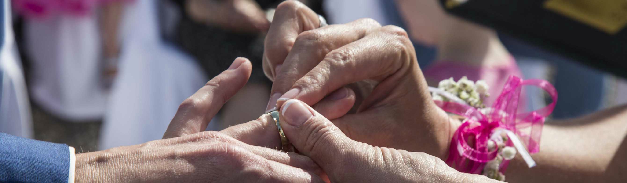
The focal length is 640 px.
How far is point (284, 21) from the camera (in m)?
0.546
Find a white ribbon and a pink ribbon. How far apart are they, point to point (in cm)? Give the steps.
White ribbon: pixel (515, 144), depth ≈ 53.0 cm
Pink ribbon: pixel (493, 123), depth ≈ 55.4 cm
Difference across the image ≈ 2.0 cm
Depth difference = 55.4 - 53.0 = 2.4 cm
Straight-line distance = √(difference across the image² + depth difference²) = √(2.0² + 2.4²) = 3.1 cm
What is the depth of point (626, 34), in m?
0.687
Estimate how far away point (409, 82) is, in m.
0.527
